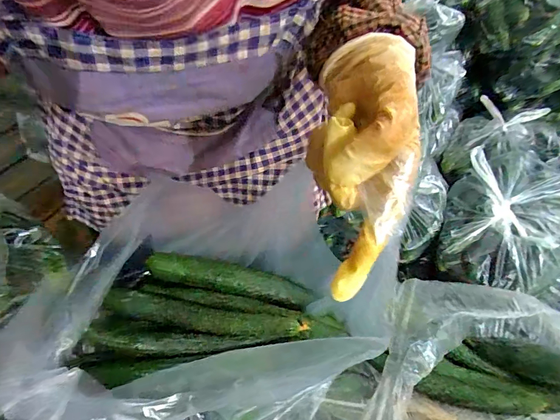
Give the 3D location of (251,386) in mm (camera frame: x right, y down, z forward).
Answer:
(-28, 173, 369)

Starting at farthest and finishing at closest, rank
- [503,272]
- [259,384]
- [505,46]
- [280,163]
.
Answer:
[505,46]
[503,272]
[280,163]
[259,384]

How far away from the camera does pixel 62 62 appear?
23.6cm

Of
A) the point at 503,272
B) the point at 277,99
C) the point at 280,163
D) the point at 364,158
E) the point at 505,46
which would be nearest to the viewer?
the point at 364,158

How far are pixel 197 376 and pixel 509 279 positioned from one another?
56.0cm

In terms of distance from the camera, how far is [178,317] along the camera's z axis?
494 millimetres

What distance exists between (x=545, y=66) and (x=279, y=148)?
935 millimetres

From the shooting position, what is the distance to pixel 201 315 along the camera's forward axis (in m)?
0.503

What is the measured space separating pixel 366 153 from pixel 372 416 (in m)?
0.392

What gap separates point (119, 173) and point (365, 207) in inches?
15.53

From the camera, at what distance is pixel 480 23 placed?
1030 mm

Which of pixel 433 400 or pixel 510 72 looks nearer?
pixel 433 400

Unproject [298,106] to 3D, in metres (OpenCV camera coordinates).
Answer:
(0.024, -0.135, 0.489)

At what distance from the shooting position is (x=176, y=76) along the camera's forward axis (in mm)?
270

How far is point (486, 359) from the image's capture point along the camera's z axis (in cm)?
60.0

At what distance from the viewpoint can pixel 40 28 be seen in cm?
21.0

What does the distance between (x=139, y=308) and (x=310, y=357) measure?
0.260 meters

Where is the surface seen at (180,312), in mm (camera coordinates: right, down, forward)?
(-132, 136, 499)

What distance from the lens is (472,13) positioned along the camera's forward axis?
104.7cm

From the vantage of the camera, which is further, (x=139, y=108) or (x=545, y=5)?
(x=545, y=5)

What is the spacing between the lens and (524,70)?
1055 millimetres

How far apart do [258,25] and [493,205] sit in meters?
0.640

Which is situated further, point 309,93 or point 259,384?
point 309,93
